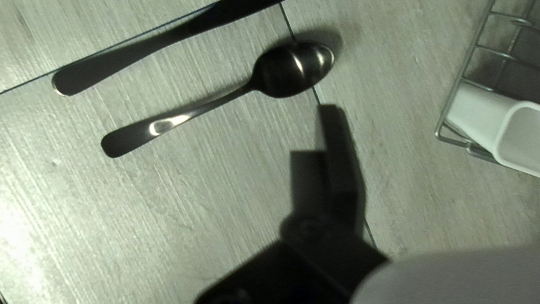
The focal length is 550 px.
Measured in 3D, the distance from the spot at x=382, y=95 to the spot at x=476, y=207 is 5.3 inches.
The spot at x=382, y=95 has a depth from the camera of 17.4 inches.
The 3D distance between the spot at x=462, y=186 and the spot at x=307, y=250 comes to 15.8 inches.
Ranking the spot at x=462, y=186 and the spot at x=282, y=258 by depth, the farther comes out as the spot at x=462, y=186.
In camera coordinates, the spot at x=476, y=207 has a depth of 18.9 inches.
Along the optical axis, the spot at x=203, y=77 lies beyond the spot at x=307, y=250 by 12.6 inches.
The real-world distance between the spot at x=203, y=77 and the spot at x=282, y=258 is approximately 13.0 inches.
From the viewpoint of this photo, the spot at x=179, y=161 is 17.5 inches away.
